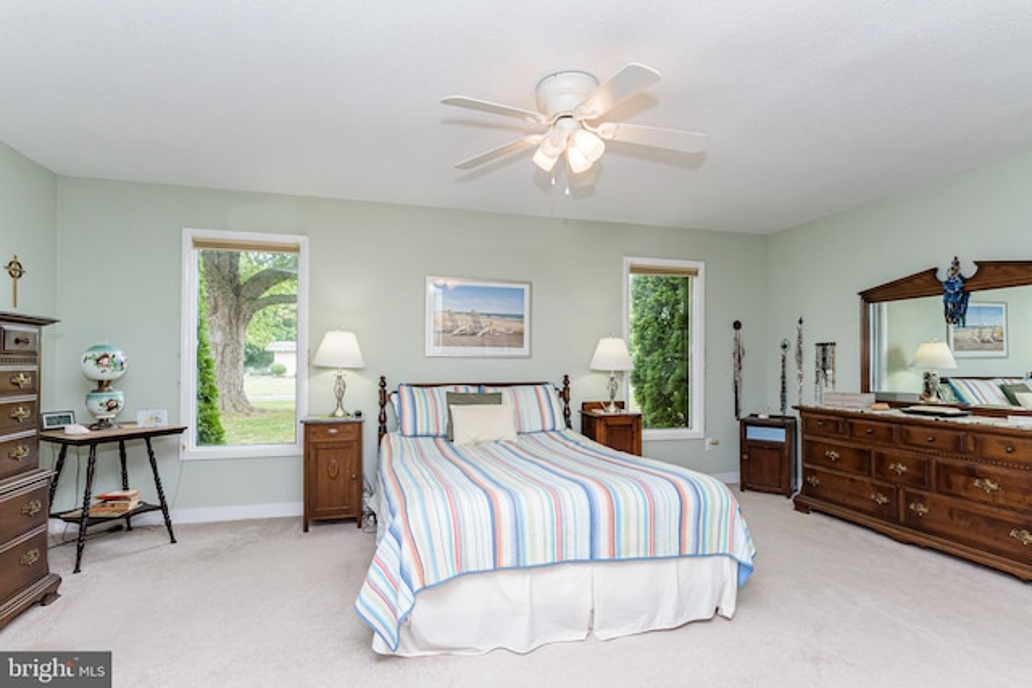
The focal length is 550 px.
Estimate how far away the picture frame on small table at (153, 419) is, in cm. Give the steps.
Edge pixels: (136, 418), (167, 417)
Actual span ≈ 23.6 cm
Apparent span = √((167 − 136)² + (418 − 417)²) = 31 px
Depth = focal length × actual span ÷ apparent span = 550 × 23.6 ÷ 31 = 418.7 cm
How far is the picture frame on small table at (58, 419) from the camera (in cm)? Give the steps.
Edge pixels: (41, 421), (75, 418)
Actual span ≈ 23.4 cm
Apparent span = √((75 − 41)² + (421 − 418)²) = 34 px
Depth = focal length × actual span ÷ apparent span = 550 × 23.4 ÷ 34 = 378.5 cm
